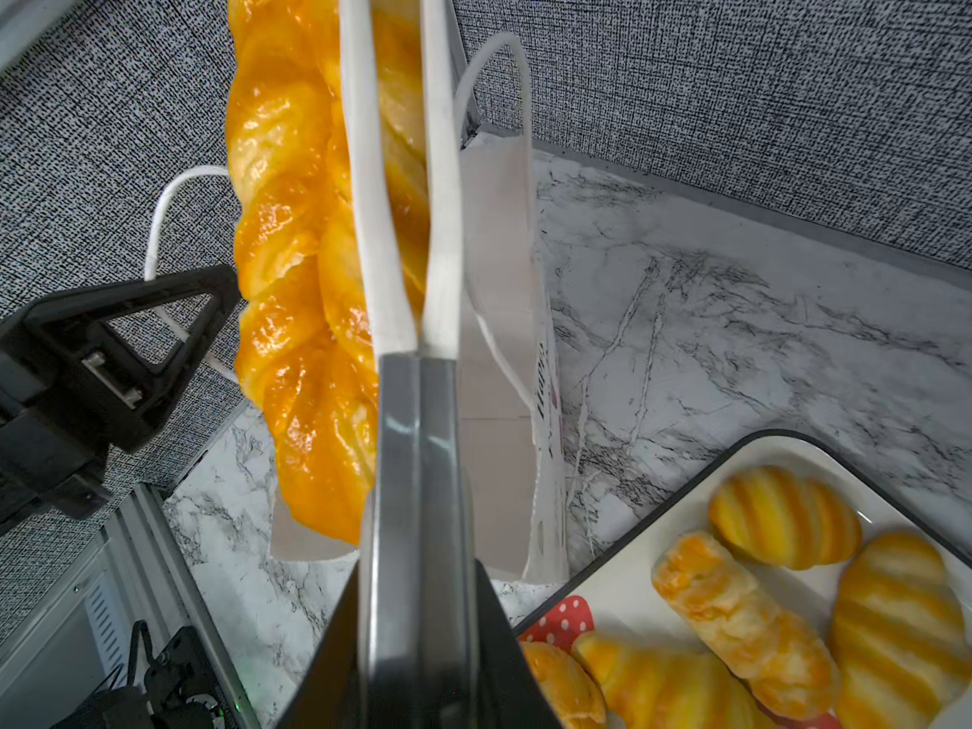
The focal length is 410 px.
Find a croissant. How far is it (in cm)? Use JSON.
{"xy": [783, 517], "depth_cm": 29.5}
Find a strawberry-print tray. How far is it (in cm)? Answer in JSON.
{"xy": [609, 598], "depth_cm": 34.7}
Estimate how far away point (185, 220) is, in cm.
48.5
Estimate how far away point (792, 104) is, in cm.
37.9
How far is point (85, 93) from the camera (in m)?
0.38
